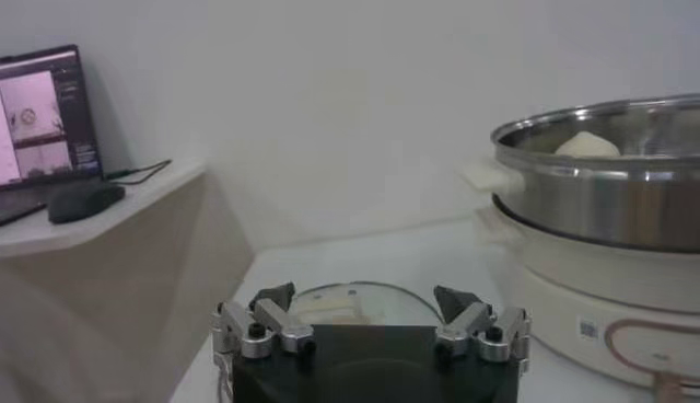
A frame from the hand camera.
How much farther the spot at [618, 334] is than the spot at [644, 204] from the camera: 49 millimeters.
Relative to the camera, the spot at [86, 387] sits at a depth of 927 millimeters.
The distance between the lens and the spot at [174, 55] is 666 millimeters.
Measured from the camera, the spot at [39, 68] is 661 millimeters away.
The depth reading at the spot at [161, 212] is 766 millimeters.
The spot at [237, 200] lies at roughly 749 millimeters from the camera.
